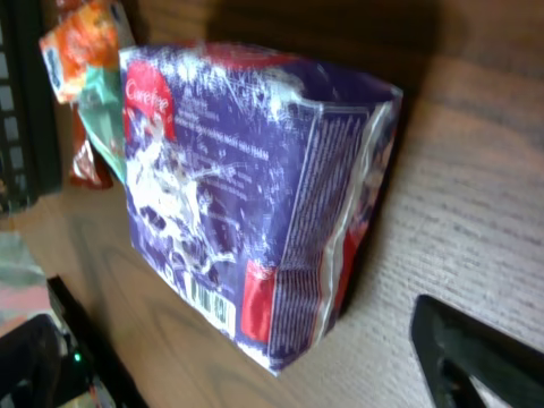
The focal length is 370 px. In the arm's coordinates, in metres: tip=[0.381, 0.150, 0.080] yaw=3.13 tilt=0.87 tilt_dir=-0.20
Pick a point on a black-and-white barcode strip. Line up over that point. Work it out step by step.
Black-and-white barcode strip: pixel (203, 297)
Spot straight below the gripper: (393, 247)
Error right in the picture ≈ -0.055 m
Error up in the picture ≈ -0.027 m
Picture right, in the arm's axes = (cos(yaw), sin(yaw)) = (cos(3.13), sin(3.13)) = (-1.000, 0.012)
Picture up, in the arm's axes = (-sin(yaw), cos(yaw)) = (-0.012, -1.000)
Move = error right · picture right + error up · picture up = -0.055 · (-1.000, 0.012) + (-0.027) · (-0.012, -1.000) = (0.055, 0.026) m
New position = tip + move = (0.381, 0.150) + (0.055, 0.026) = (0.436, 0.176) m
Length of the move = √(0.055² + 0.026²) = 0.061 m
Lined up before moving (within 0.02 m)? 0.061 ≥ 0.02, so no
